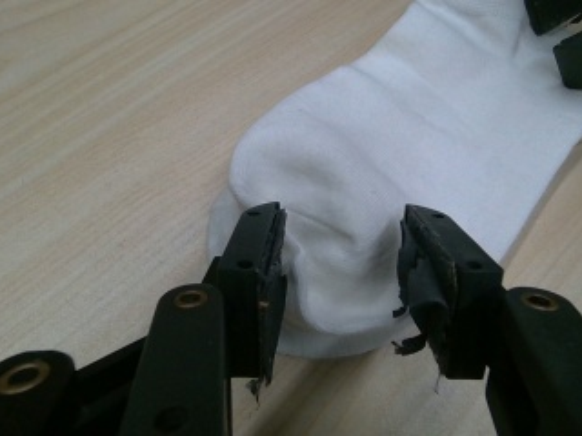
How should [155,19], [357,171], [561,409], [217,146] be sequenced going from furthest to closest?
[155,19] > [217,146] > [357,171] > [561,409]

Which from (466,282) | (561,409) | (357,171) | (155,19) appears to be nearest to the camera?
(561,409)

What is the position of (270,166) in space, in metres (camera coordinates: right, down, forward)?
(-0.005, -0.013, 0.103)

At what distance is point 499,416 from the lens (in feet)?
0.21

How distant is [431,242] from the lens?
3.07 inches

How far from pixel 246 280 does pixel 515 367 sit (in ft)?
0.15

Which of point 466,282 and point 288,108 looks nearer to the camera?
point 466,282

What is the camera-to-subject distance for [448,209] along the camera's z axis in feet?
0.38

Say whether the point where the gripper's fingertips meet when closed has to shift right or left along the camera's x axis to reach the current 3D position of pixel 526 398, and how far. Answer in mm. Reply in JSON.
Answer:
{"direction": "right", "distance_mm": 21}

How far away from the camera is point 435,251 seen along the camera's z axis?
0.248ft

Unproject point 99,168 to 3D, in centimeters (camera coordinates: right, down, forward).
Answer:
(-6.1, -1.6, 12.8)

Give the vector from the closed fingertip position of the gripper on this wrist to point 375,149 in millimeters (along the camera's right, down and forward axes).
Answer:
(11, -28, 7)

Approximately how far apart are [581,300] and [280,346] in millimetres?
95

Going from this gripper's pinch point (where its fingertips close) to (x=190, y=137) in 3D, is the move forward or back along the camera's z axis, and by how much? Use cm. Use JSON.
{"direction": "forward", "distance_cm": 2.3}

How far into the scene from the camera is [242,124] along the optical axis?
0.14 meters

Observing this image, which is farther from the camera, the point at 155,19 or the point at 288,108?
the point at 155,19

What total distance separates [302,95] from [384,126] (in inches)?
1.12

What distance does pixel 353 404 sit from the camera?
10.1 centimetres

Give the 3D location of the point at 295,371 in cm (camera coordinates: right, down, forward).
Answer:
(0.1, 3.9, 10.1)

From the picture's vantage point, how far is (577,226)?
0.428ft

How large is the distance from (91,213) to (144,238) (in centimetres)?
1.8

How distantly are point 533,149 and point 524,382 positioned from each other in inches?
4.34

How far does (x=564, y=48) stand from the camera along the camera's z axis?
0.474ft

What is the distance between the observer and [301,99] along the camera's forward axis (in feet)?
0.41

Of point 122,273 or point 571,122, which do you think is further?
point 571,122

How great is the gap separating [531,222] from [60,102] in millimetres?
166

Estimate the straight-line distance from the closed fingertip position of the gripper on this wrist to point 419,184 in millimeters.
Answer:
30
